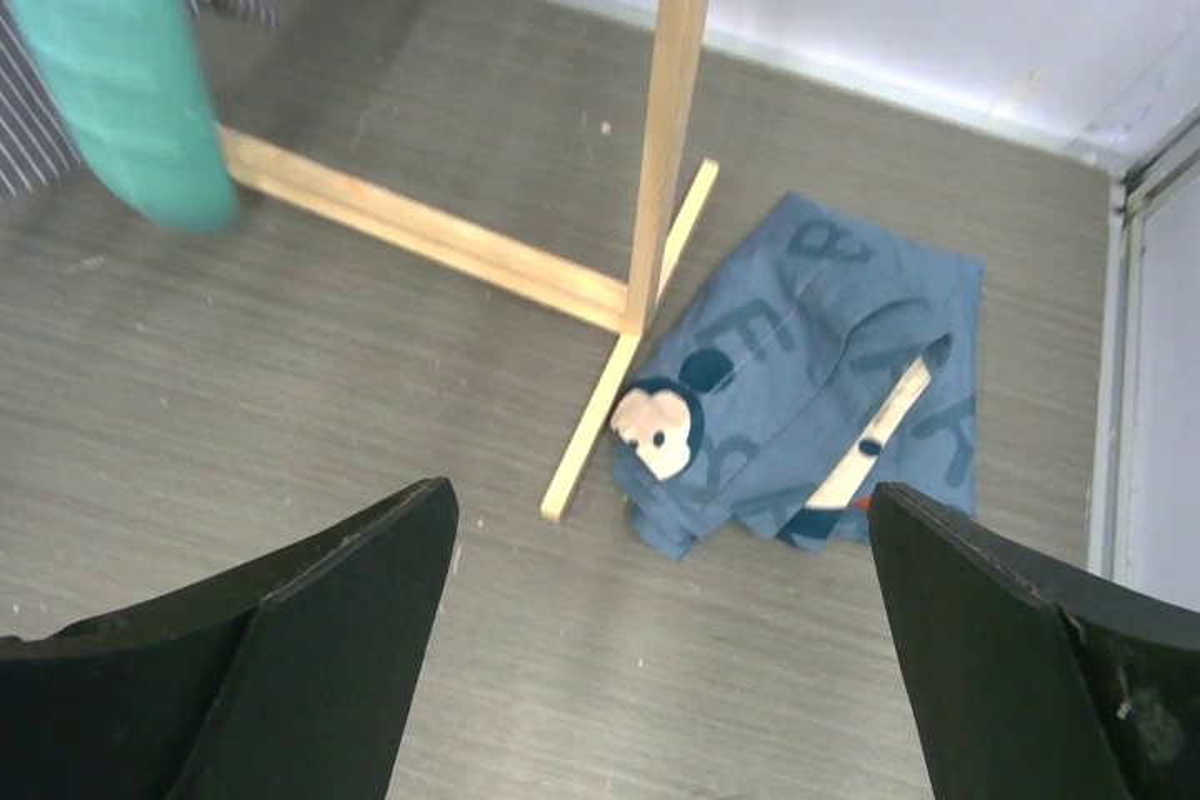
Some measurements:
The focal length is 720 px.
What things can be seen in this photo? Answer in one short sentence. A wooden stand, a blue patterned cloth item on the floor, a hanging green item, some striped fabric and two dark gripper fingers are in view.
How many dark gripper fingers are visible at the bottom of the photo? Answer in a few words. Two gripper fingers
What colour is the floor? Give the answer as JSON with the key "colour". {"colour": "grey"}
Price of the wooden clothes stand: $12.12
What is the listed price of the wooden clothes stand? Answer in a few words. $12.12
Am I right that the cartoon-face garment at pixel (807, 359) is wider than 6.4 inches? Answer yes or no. Yes.
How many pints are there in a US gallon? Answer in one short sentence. There are eight pints in a US gallon.
